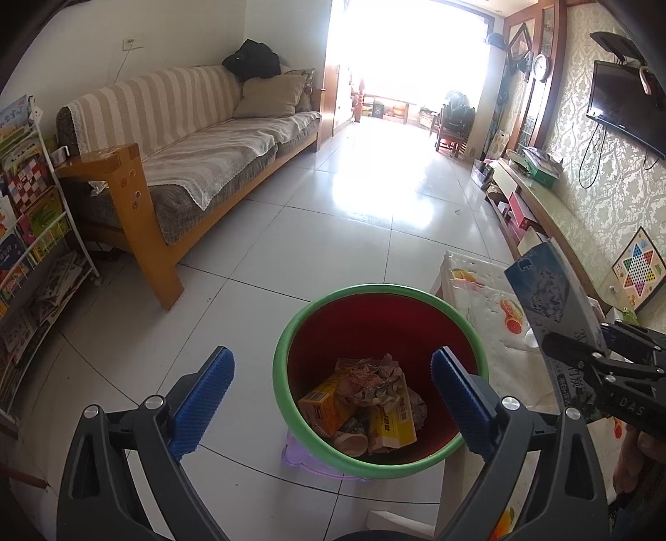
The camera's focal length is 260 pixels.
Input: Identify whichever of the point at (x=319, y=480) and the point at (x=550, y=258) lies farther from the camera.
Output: the point at (x=319, y=480)
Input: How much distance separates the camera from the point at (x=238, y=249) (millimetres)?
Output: 1064 mm
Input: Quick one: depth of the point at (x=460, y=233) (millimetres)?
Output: 1370 mm
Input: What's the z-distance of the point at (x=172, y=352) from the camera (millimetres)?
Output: 687 mm
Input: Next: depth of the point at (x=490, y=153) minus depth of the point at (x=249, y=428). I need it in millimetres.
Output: 1793 mm
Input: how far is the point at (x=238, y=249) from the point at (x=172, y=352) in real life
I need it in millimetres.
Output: 540 mm
